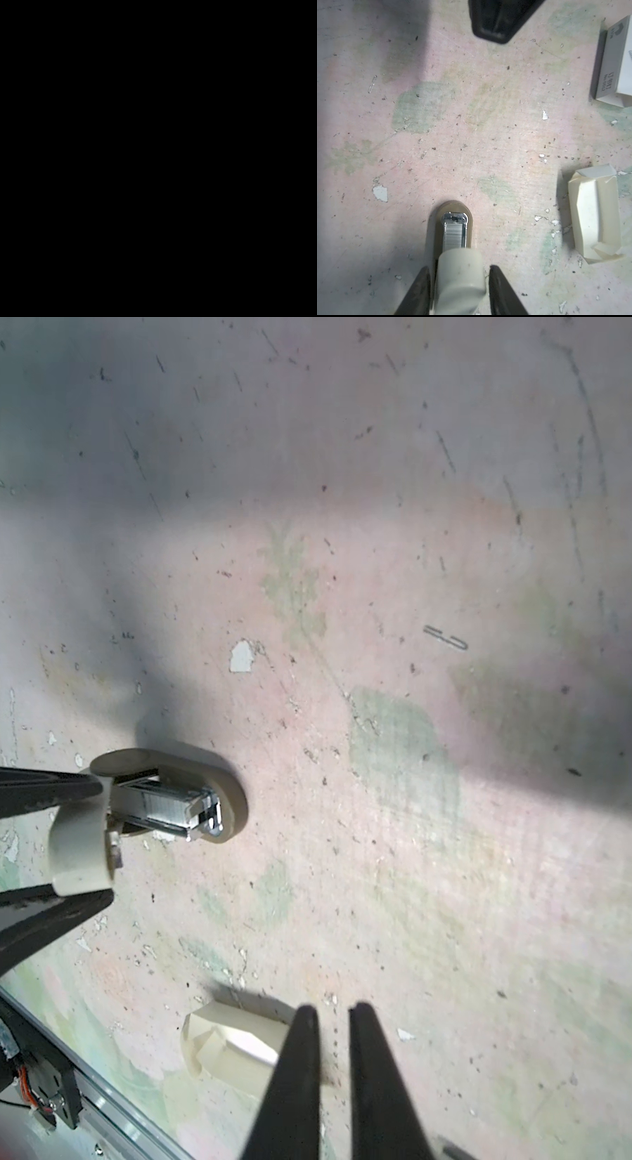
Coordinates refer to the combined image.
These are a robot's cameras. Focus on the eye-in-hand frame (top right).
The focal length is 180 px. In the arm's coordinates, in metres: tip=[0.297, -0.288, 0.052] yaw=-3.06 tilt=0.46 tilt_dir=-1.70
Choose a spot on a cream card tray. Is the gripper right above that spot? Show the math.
Cream card tray: pixel (593, 218)
Going straight down, the gripper lands at: (457, 274)
Offset right in the picture: about 0.110 m
Offset up in the picture: about 0.017 m
Picture right, in the arm's axes = (cos(yaw), sin(yaw)) = (cos(-3.06), sin(-3.06)) = (-0.997, -0.082)
Picture up, in the arm's axes = (-sin(yaw), cos(yaw)) = (0.082, -0.997)
Move = offset right * picture right + offset up * picture up = 0.110 * (-0.997, -0.082) + 0.017 * (0.082, -0.997) = (-0.108, -0.026) m
New position = tip + move = (0.297, -0.288) + (-0.108, -0.026) = (0.189, -0.314) m
Distance to move = sqrt((-0.108)^2 + (-0.026)^2) = 0.111 m
Lined up (within 0.02 m)? 0.111 >= 0.02, so no
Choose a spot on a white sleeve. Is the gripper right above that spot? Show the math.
White sleeve: pixel (625, 54)
Going straight down, the gripper lands at: (457, 274)
Offset right in the picture: about 0.126 m
Offset up in the picture: about 0.131 m
Picture right, in the arm's axes = (cos(yaw), sin(yaw)) = (cos(-3.06), sin(-3.06)) = (-0.997, -0.082)
Picture up, in the arm's axes = (-sin(yaw), cos(yaw)) = (0.082, -0.997)
Move = offset right * picture right + offset up * picture up = 0.126 * (-0.997, -0.082) + 0.131 * (0.082, -0.997) = (-0.115, -0.141) m
New position = tip + move = (0.297, -0.288) + (-0.115, -0.141) = (0.182, -0.429) m
Distance to move = sqrt((-0.115)^2 + (-0.141)^2) = 0.182 m
Lined up (within 0.02 m)? 0.182 >= 0.02, so no
